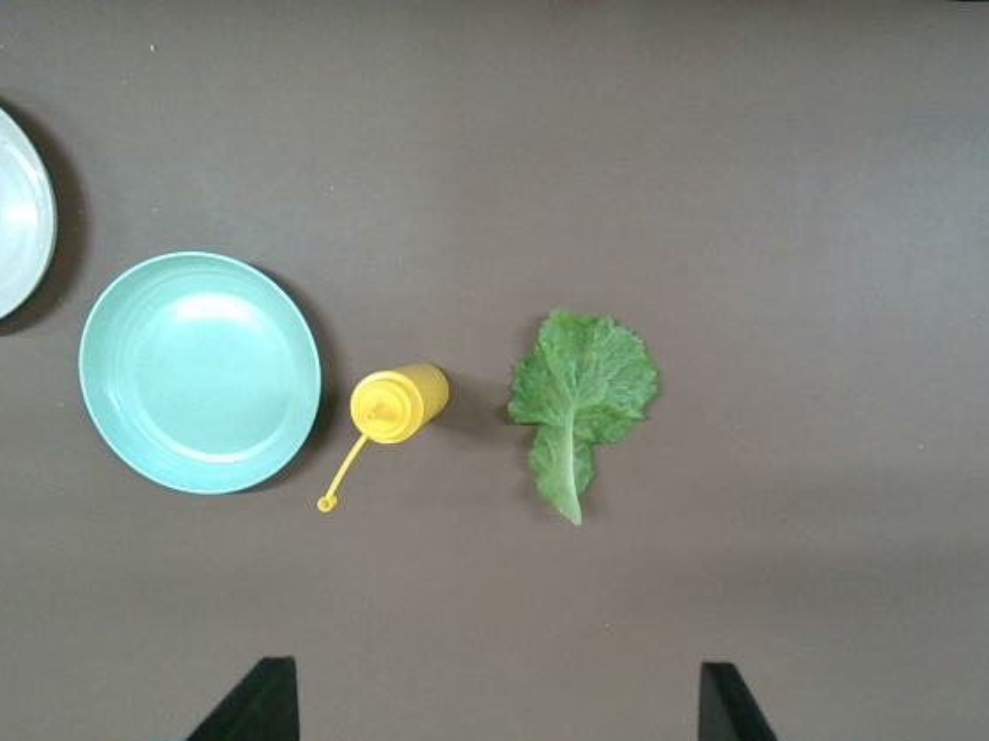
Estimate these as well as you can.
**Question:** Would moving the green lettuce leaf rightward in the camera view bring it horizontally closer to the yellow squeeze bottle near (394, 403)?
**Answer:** no

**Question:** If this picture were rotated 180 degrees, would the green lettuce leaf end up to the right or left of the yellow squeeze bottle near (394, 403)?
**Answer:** left

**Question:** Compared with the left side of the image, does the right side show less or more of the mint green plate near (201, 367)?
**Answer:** less

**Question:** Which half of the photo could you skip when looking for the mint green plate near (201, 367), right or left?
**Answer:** right

